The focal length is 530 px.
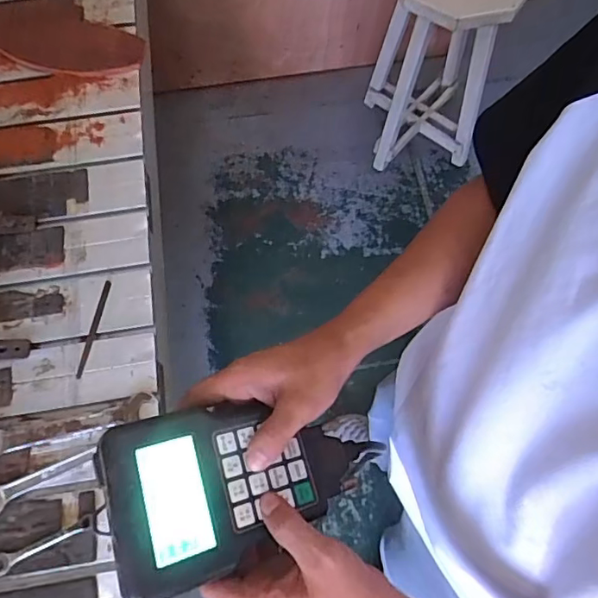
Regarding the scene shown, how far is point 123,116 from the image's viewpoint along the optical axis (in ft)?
2.957

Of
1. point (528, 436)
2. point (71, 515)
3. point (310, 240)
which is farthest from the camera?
point (310, 240)

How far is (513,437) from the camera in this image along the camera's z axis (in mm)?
347

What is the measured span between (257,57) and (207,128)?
11.46 inches

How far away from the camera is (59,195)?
84.9cm

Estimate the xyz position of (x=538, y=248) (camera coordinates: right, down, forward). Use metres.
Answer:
(0.142, -0.031, 0.316)

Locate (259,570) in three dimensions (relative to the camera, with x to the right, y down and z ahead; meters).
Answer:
(-0.027, 0.184, 0.372)

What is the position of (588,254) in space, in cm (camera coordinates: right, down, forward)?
(15.2, -2.3, 27.9)

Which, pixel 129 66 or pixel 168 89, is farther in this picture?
pixel 168 89

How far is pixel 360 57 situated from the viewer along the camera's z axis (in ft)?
5.984

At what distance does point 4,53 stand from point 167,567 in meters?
0.983

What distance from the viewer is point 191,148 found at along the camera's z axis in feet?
5.614

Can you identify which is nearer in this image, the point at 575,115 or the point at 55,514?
the point at 575,115

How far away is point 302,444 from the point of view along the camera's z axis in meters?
0.404

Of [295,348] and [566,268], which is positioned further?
[295,348]

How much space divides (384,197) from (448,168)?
0.242 meters

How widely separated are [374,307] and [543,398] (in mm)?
147

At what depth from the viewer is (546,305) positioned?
30.2 cm

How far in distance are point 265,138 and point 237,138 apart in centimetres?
9.3

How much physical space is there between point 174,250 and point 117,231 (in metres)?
0.750

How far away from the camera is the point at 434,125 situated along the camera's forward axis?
1690 millimetres

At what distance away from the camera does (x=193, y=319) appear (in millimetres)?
1532

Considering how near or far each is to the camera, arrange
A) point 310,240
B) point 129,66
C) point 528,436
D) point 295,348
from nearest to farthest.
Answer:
point 528,436, point 295,348, point 129,66, point 310,240
